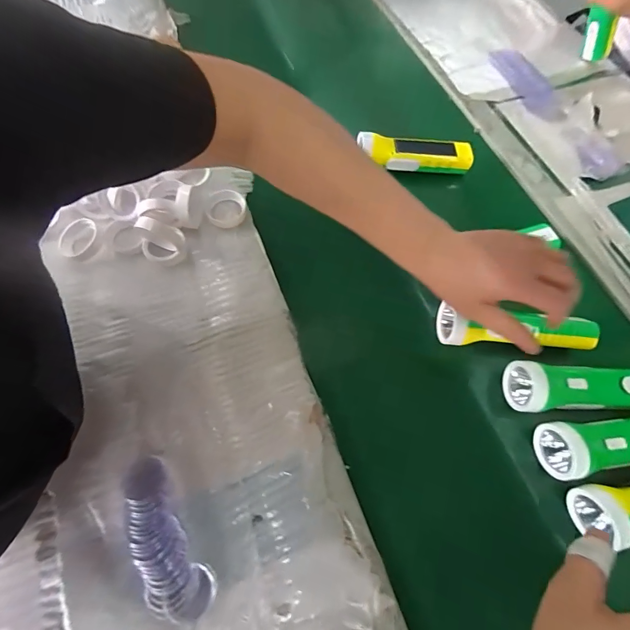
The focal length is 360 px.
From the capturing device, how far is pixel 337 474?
0.361 m

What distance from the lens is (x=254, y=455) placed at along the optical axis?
0.364m

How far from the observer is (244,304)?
1.409ft

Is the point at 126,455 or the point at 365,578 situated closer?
the point at 365,578

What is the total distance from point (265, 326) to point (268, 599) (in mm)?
261

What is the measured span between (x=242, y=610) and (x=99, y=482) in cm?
18.0

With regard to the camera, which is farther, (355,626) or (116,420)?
(116,420)

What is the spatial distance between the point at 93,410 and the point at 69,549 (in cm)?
12.5

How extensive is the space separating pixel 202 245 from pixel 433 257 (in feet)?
0.953

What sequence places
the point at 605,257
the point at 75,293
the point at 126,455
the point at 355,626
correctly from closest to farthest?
the point at 355,626 → the point at 126,455 → the point at 75,293 → the point at 605,257

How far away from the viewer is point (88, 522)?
0.334 meters

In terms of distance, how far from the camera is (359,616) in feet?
1.022

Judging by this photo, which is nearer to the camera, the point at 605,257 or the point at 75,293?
the point at 75,293

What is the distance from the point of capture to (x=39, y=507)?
33.4 cm

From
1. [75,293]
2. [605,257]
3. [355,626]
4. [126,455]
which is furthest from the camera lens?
[605,257]

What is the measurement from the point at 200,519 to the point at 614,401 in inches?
17.29

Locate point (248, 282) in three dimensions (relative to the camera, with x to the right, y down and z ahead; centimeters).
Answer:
(-8.3, -4.0, 44.2)

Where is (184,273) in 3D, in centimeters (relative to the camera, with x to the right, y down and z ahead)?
(-16.3, -5.2, 44.3)

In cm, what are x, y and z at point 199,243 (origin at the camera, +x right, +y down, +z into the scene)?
(-14.9, -9.2, 45.7)

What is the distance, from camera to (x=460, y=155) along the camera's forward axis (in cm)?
51.7

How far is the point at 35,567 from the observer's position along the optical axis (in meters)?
0.317

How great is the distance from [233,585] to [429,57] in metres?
0.833

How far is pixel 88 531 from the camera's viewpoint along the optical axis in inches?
13.02
